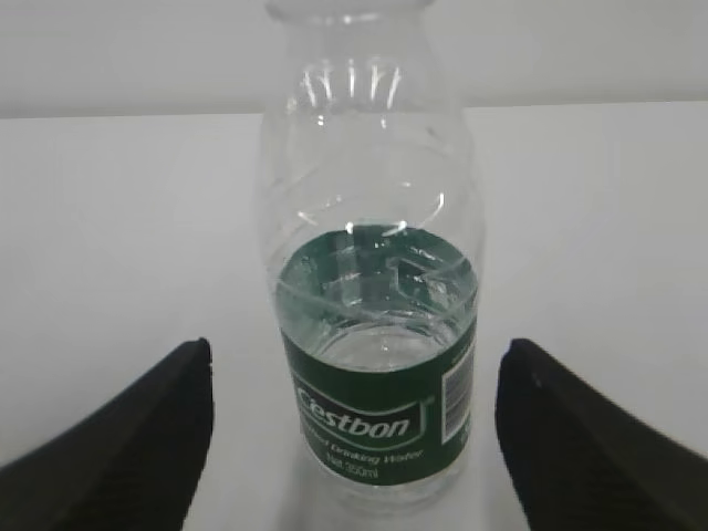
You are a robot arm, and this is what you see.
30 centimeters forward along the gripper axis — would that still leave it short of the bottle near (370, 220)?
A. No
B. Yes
A.
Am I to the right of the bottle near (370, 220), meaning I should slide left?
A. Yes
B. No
B.
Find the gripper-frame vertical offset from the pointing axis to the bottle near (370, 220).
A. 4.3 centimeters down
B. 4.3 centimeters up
A.
